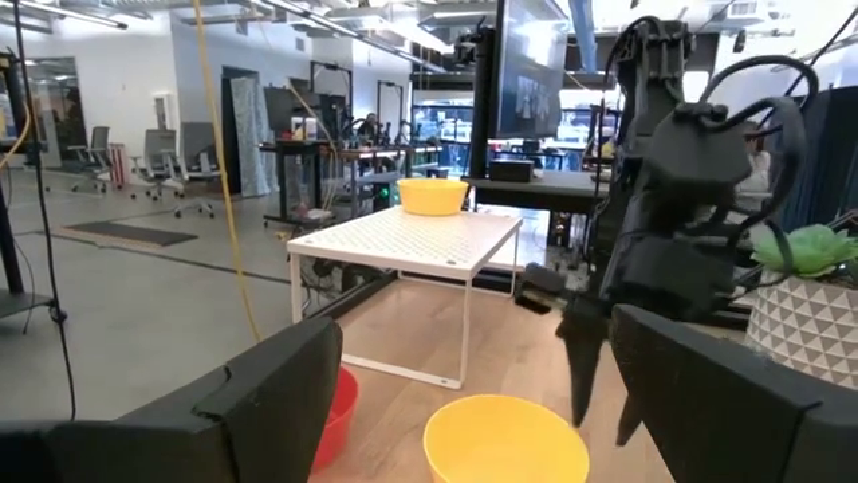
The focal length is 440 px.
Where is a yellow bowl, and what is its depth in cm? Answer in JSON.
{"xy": [507, 440], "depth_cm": 35.2}
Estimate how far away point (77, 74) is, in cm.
501.8
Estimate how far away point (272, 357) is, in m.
0.078
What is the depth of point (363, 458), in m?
0.356
